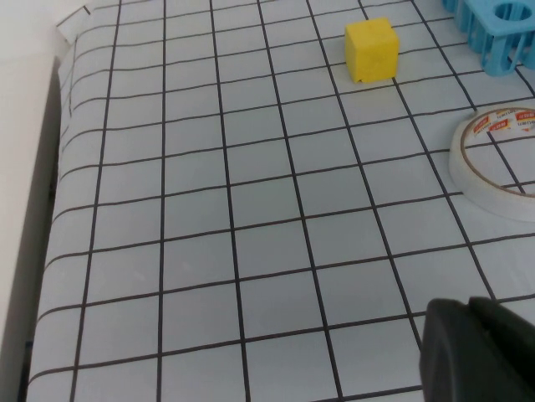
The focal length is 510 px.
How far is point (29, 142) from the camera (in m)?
0.535
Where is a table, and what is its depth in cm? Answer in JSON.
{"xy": [252, 210], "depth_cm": 36.2}
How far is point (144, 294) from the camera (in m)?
0.327
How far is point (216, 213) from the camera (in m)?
0.364
